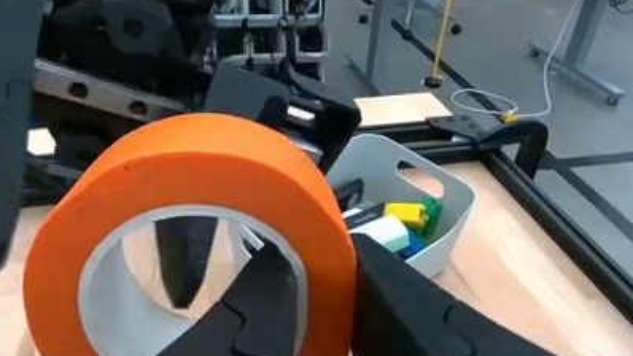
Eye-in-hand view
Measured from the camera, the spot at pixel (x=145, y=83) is 17.1 centimetres away.
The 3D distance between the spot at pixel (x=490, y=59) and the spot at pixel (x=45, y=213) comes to 308.0 centimetres.
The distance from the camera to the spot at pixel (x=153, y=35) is 16.1 centimetres.
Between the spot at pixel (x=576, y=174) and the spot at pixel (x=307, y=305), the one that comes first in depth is the spot at pixel (x=307, y=305).
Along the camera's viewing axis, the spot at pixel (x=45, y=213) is 52.0 centimetres out.
